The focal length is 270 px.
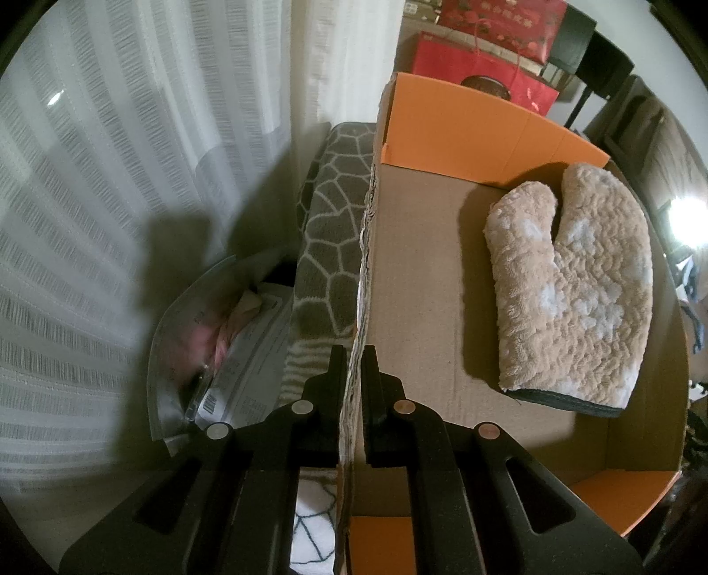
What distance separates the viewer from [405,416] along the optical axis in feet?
0.242

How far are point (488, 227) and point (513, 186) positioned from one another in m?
0.089

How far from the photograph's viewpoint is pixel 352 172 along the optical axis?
0.229 m

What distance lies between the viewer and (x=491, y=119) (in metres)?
0.171

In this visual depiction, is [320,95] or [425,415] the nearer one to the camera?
[425,415]

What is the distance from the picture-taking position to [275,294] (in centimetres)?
48.9

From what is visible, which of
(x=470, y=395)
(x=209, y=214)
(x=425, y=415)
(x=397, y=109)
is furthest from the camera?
(x=209, y=214)

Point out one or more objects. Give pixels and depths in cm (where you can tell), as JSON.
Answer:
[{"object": "beige fleece oven mitt", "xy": [571, 292], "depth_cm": 15.9}, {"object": "orange box", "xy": [495, 128], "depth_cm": 17.8}, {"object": "plastic mailer bag", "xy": [230, 354], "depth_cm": 42.8}, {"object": "white curtain", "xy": [110, 199]}, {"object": "grey honeycomb-patterned blanket", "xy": [327, 247], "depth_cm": 19.6}]

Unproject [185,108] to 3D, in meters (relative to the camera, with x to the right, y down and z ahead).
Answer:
(-0.155, -0.166, 0.176)

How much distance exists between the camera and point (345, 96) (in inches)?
10.38

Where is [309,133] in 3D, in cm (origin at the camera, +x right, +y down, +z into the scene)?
(-5.0, -17.6, 27.6)

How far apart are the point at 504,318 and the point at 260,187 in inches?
12.49

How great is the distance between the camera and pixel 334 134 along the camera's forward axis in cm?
25.9

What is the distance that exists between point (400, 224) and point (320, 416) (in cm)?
16.3

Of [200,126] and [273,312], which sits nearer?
[200,126]

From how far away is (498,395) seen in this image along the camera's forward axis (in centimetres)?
15.3

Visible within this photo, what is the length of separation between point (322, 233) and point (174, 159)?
162 mm

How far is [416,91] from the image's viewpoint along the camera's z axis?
16.4 centimetres
